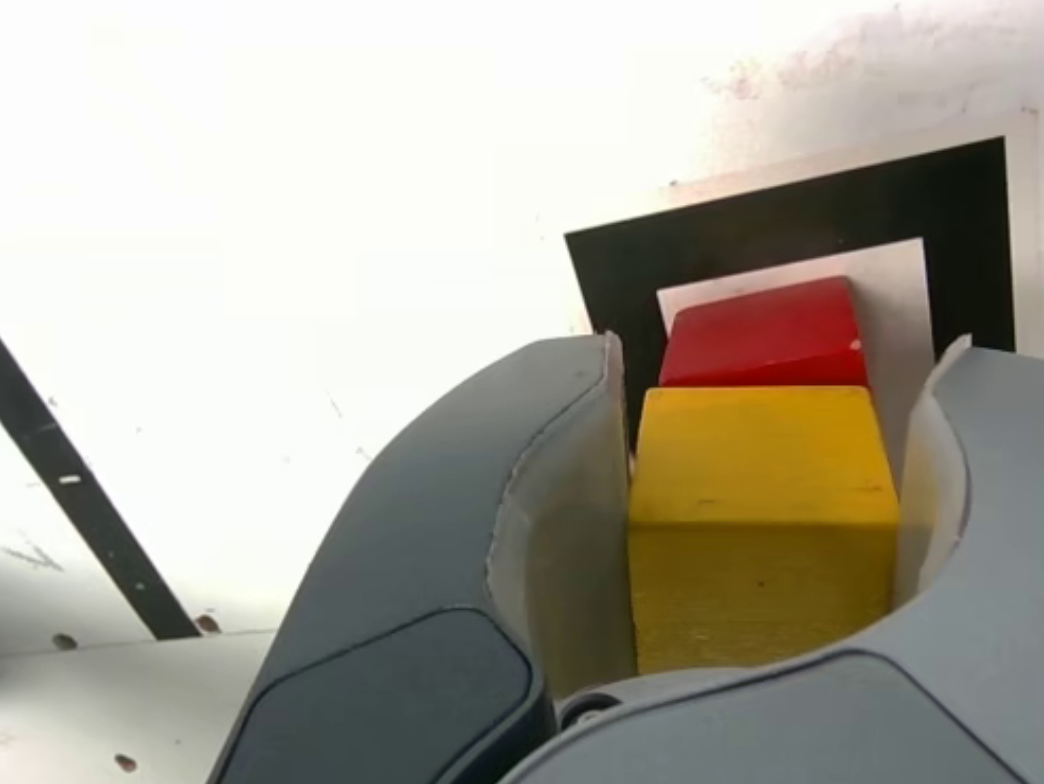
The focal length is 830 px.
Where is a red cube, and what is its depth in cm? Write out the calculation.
Location: (782, 335)
Edges: (671, 334), (857, 331)
Size in the image = √((857 − 671)² + (334 − 331)²) = 186 px
Physical size ≈ 4.1 cm
Distance = focal length × physical size / size in the image = 830 × 4.1 / 186 = 18.3 cm
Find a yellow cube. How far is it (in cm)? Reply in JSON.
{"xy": [782, 573], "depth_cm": 11.8}
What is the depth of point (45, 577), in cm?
28.4
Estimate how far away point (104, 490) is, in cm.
25.9
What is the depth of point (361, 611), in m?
0.075
